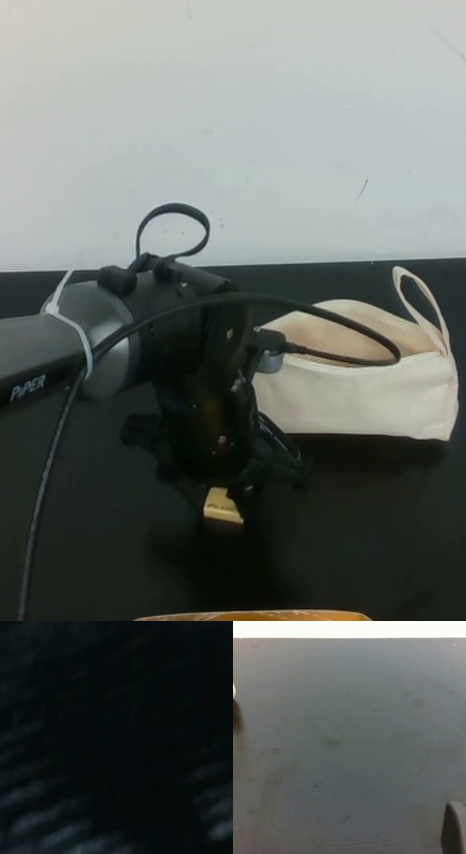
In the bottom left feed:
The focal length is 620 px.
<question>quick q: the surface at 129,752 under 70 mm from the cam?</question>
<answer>No</answer>
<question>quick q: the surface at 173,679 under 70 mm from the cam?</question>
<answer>No</answer>
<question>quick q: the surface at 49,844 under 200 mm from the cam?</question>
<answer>Yes</answer>
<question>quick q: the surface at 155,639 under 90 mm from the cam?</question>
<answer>No</answer>
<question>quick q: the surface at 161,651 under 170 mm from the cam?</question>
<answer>Yes</answer>
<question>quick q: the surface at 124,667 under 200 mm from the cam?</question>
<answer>Yes</answer>
